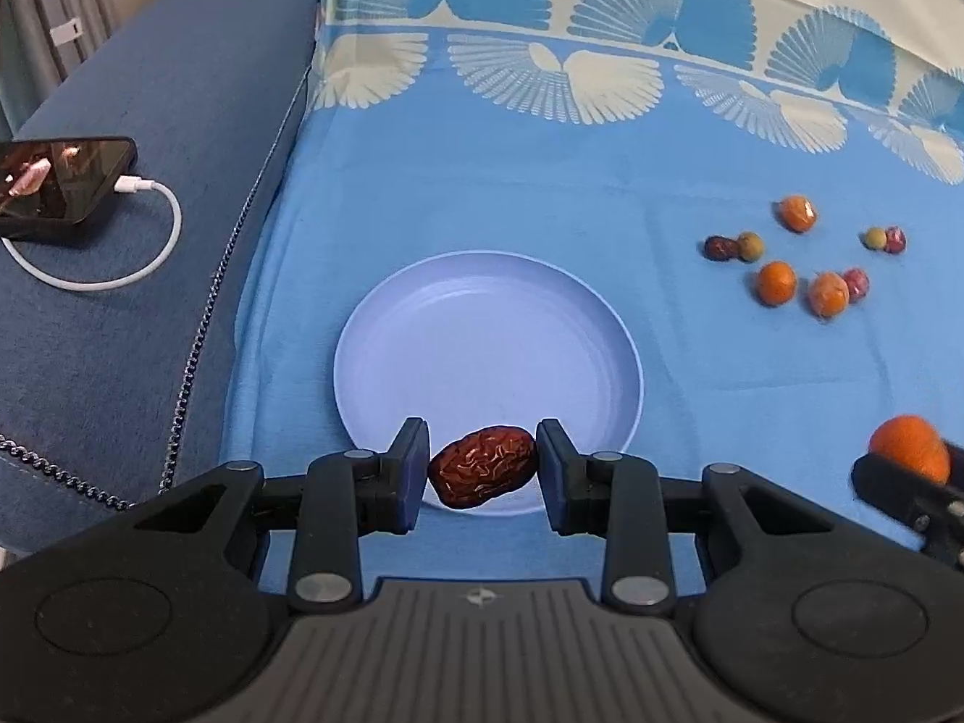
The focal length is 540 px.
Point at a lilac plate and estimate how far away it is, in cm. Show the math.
Position in the image: (466, 341)
Opposite edges: (335, 353), (636, 351)
Size in pixels = √((636 - 335)² + (353 - 351)²) = 301 px
Real size ≈ 20.2 cm
Depth = focal length · real size / size in pixels = 540 · 20.2 / 301 = 36.2 cm
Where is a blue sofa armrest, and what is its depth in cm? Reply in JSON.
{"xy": [60, 406], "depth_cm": 19.0}
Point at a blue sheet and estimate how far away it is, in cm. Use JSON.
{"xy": [628, 216], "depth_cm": 48.2}
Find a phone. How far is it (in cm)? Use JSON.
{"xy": [36, 190], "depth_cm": 21.6}
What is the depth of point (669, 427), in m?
0.348
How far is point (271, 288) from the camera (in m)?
0.387
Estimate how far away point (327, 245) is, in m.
0.427
